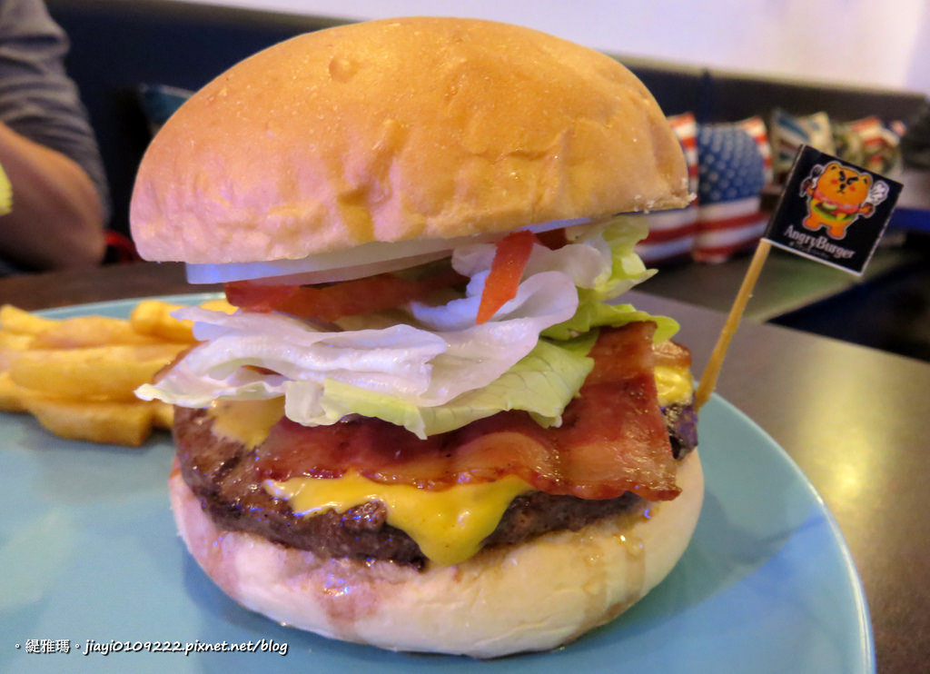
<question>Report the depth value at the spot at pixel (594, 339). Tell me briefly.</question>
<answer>In camera coordinates, the spot at pixel (594, 339) has a depth of 0.182 metres.</answer>
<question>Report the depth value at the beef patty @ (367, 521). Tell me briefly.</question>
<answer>In camera coordinates, the beef patty @ (367, 521) has a depth of 0.140 metres.</answer>
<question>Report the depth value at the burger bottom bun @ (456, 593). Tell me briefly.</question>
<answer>In camera coordinates, the burger bottom bun @ (456, 593) has a depth of 0.144 metres.</answer>
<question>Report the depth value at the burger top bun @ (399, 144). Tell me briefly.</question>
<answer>In camera coordinates, the burger top bun @ (399, 144) has a depth of 0.137 metres.</answer>
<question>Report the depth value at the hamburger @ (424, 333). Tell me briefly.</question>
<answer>In camera coordinates, the hamburger @ (424, 333) has a depth of 0.151 metres.</answer>
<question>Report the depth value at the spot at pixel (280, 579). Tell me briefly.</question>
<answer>In camera coordinates, the spot at pixel (280, 579) has a depth of 0.152 metres.</answer>
